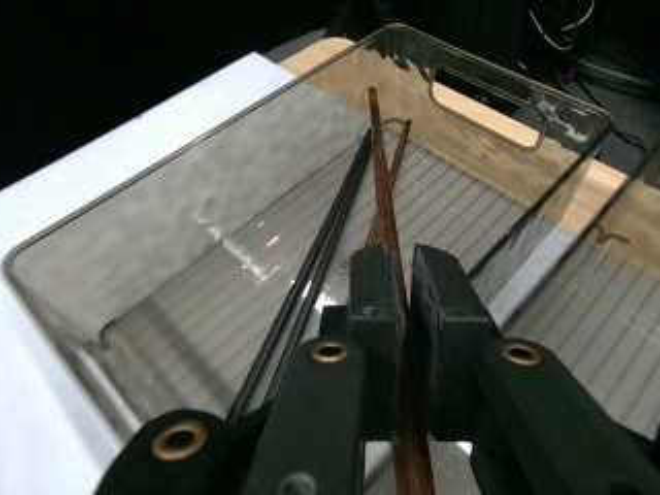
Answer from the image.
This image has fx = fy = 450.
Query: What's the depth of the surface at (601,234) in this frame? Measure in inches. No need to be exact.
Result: Approximately 10 in
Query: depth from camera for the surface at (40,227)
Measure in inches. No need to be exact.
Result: Approximately 12 in
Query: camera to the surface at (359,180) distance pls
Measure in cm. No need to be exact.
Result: Approximately 31 cm
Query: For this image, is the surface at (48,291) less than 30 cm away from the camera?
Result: Yes
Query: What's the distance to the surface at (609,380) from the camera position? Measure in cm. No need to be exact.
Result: Approximately 22 cm
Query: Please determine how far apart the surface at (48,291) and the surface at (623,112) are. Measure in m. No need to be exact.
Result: Approximately 1.54 m
